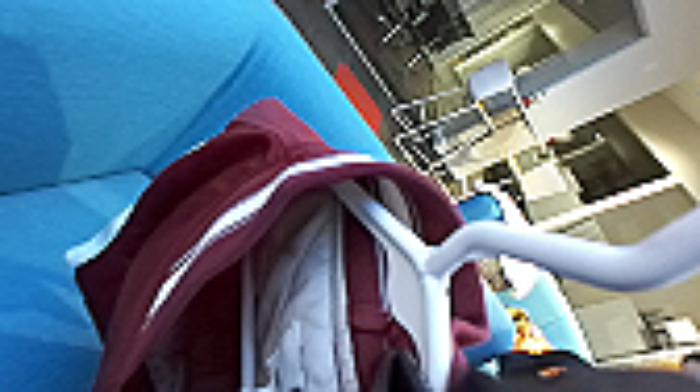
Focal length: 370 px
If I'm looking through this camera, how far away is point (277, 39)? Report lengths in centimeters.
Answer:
54.8 cm
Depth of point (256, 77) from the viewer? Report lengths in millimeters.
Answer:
559 mm
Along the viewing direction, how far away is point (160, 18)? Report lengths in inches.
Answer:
15.6 in
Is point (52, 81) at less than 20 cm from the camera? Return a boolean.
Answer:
false
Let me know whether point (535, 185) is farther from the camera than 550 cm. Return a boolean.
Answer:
false
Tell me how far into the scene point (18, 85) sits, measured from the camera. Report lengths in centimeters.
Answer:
34.2 cm
